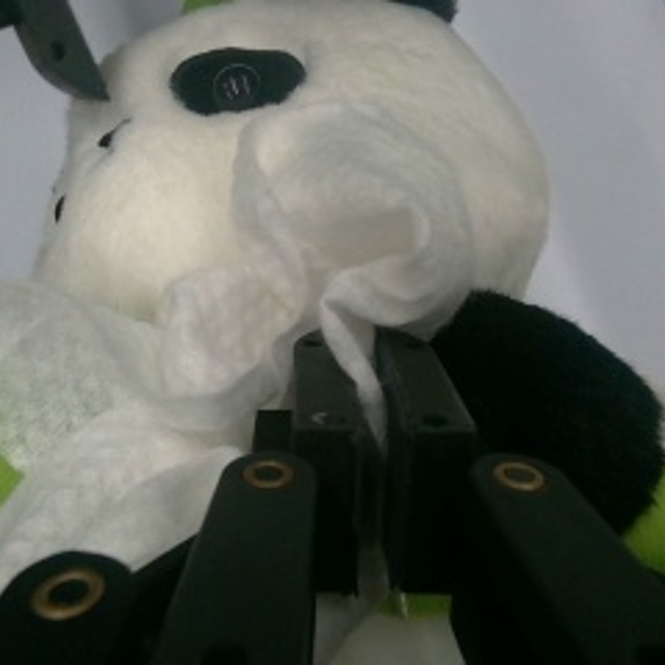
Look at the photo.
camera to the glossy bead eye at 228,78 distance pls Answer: Approximately 13.8 cm.
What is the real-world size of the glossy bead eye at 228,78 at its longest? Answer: I'd guess 3.0 cm.
